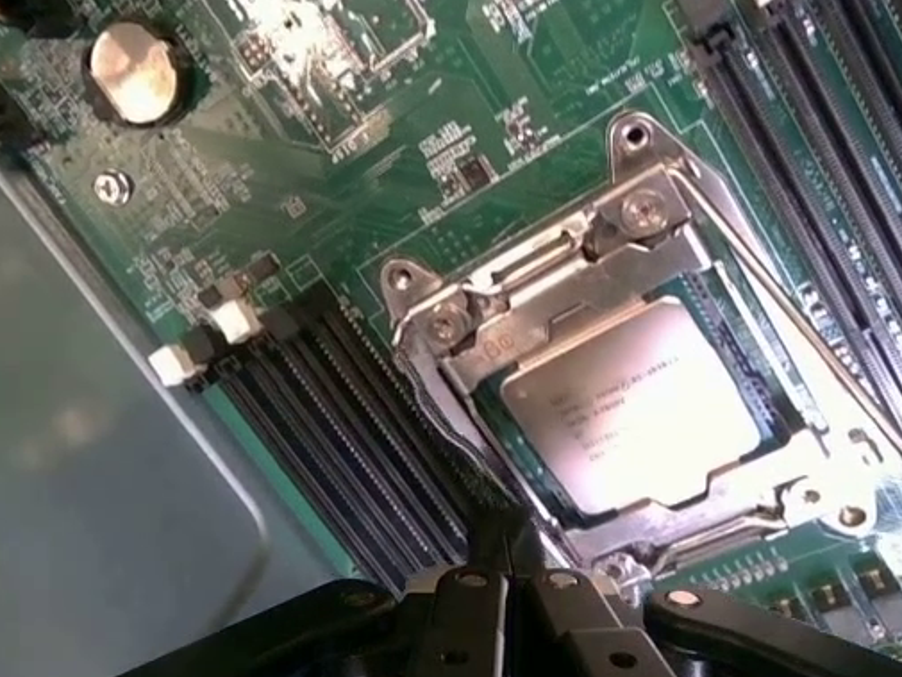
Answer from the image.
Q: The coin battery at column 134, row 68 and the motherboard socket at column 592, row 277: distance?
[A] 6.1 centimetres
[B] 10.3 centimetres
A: [B]
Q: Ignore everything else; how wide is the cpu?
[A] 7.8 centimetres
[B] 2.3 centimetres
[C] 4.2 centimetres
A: [C]
